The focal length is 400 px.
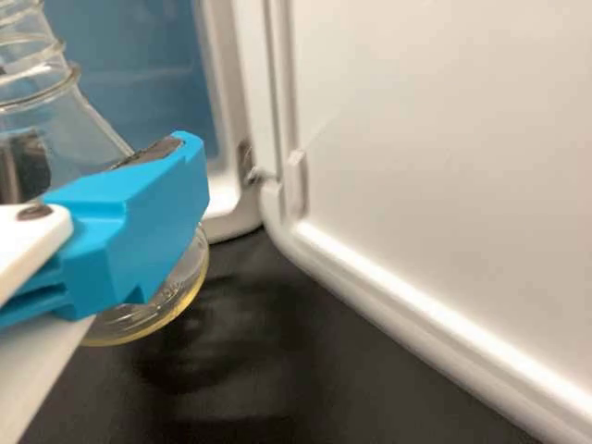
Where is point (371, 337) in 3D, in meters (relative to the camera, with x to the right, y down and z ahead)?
(0.044, 0.064, 0.225)

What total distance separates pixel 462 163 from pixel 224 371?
157 millimetres

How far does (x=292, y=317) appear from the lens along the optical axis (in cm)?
24.1

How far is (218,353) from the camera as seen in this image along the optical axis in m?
0.23

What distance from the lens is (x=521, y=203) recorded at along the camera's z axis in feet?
0.45

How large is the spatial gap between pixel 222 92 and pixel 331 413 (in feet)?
0.62

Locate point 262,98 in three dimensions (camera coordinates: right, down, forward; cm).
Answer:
(-1.7, -7.0, 22.6)

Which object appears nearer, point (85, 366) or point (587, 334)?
point (587, 334)

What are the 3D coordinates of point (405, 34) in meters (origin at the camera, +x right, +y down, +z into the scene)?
(0.041, -0.068, 0.147)

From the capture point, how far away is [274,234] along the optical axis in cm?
28.0

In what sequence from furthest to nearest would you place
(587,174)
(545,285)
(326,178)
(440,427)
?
1. (326,178)
2. (440,427)
3. (545,285)
4. (587,174)

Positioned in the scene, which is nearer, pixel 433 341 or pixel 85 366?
pixel 433 341

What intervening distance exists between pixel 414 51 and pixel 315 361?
0.512ft

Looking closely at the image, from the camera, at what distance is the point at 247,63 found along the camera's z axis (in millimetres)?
225

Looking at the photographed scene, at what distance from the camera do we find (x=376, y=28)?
0.512ft

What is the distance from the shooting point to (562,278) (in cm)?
13.8

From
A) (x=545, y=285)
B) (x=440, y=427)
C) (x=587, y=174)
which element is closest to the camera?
(x=587, y=174)

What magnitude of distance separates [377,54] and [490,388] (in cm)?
15.0

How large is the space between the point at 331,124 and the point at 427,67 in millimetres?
59

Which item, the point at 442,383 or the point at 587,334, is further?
the point at 442,383

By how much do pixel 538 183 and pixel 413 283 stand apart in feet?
0.26

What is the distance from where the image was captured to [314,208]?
0.774 feet

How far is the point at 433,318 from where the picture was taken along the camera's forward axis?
0.624ft
